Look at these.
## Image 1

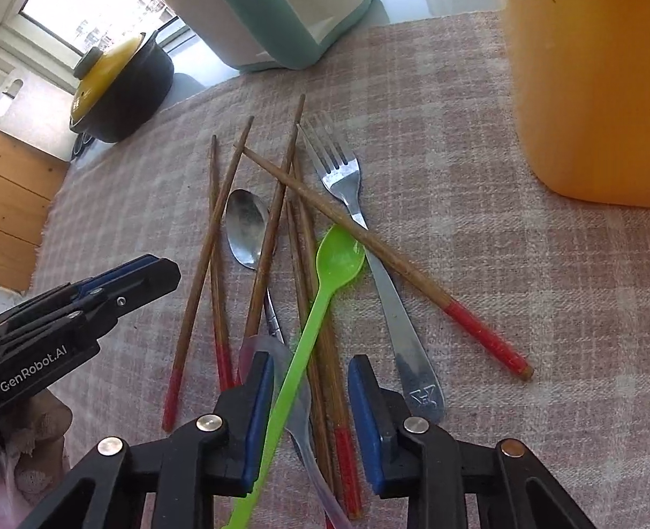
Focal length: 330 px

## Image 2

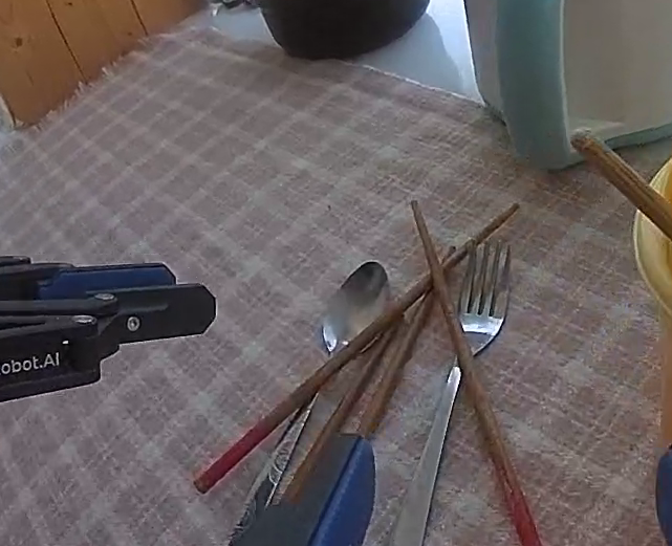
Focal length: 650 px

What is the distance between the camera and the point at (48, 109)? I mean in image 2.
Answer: 67.8 centimeters.
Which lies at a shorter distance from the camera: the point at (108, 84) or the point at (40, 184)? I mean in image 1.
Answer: The point at (108, 84).
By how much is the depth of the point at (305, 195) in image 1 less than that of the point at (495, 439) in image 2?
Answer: 7.4 centimeters.
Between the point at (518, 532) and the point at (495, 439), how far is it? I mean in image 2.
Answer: 4.1 centimeters.
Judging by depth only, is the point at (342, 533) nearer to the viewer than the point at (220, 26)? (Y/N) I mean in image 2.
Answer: Y.
